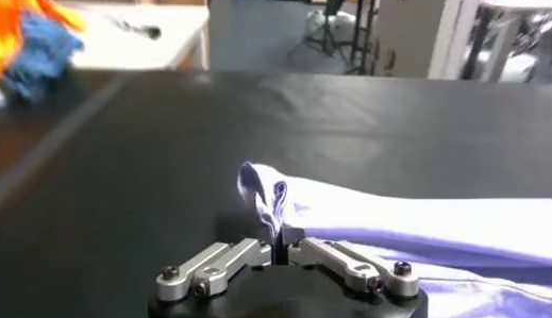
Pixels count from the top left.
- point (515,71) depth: 258.0 cm
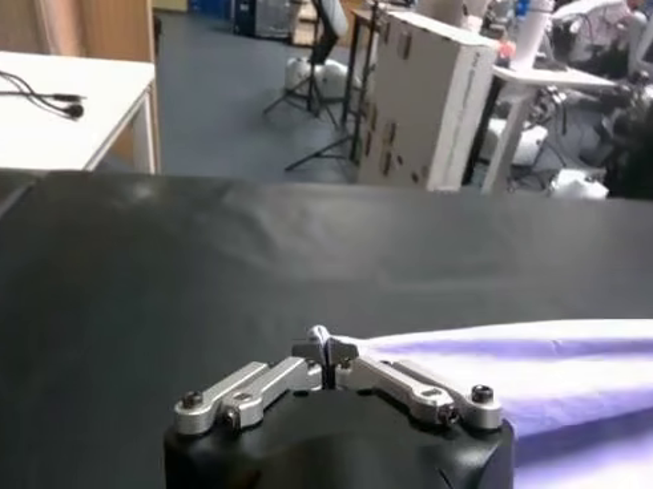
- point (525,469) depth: 23.8 cm
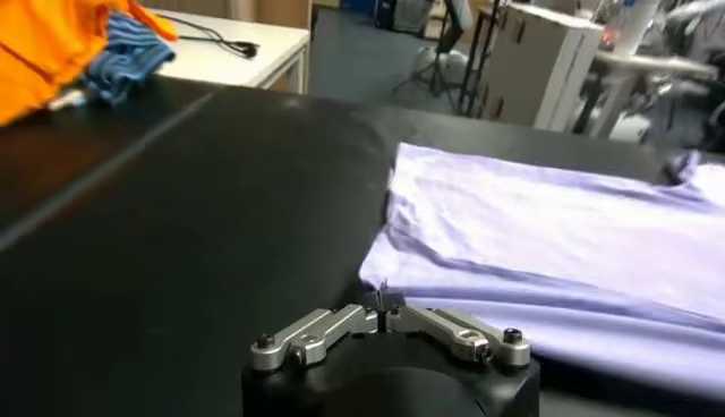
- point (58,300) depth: 23.8 cm
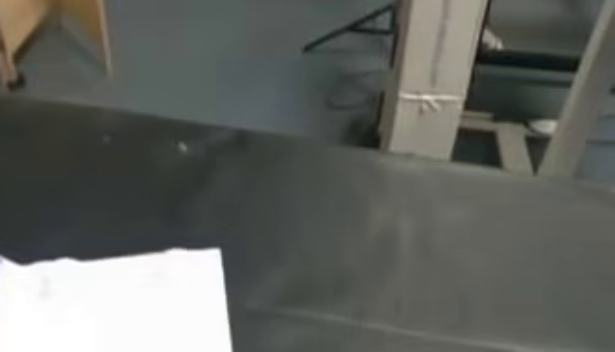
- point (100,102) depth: 193.1 cm
